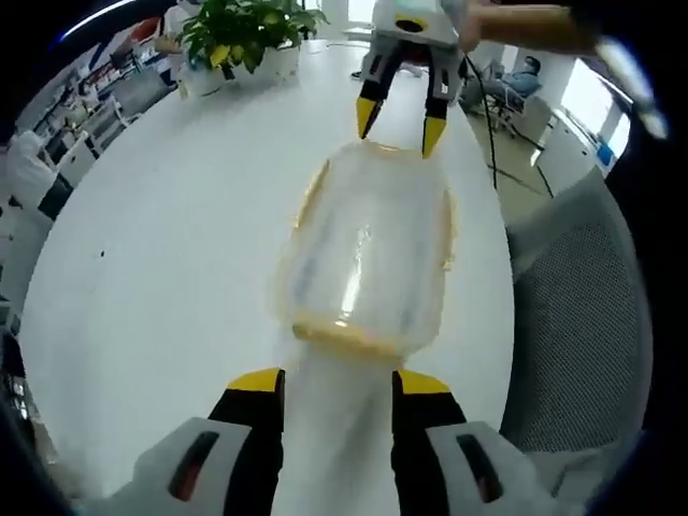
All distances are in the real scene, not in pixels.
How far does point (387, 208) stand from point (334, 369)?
0.185 meters

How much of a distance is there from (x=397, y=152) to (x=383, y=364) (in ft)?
0.972

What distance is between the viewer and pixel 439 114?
0.560 ft

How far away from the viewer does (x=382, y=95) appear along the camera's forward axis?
18.4cm

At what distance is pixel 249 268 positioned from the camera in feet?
0.717

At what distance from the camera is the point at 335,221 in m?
0.246

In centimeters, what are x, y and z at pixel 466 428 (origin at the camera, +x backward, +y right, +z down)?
(-5.0, 3.9, 5.1)

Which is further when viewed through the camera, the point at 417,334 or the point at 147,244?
the point at 147,244

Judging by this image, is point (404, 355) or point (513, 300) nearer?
point (404, 355)

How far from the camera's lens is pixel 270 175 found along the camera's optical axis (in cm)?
28.0

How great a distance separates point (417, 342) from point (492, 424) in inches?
5.21

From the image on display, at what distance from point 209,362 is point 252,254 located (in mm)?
119

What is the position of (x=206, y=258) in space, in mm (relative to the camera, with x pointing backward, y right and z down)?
(-222, -148, -8)

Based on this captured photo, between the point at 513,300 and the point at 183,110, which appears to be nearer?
the point at 513,300

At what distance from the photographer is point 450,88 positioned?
5.89 inches

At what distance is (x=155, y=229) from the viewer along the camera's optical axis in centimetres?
23.9

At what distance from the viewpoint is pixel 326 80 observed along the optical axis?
0.476 meters
